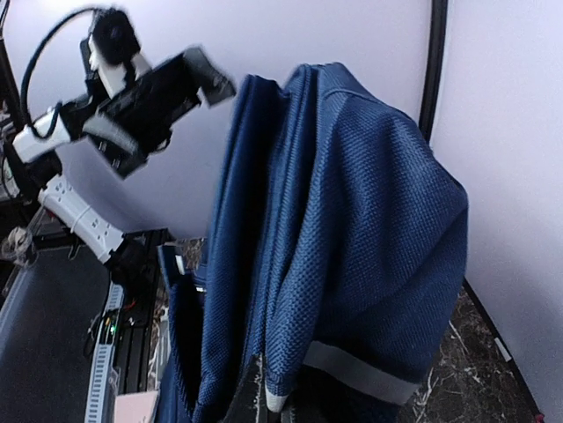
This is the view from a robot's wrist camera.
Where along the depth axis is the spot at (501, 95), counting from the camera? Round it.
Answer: The depth is 44 centimeters.
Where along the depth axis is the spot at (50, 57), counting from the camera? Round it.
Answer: The depth is 51 centimeters.
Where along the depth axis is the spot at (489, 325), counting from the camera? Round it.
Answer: The depth is 51 centimeters.
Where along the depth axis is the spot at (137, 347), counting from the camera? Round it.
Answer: The depth is 52 centimeters.
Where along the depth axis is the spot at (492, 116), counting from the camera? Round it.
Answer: The depth is 48 centimeters.
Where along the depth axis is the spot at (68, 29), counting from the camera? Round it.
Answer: The depth is 48 centimeters.
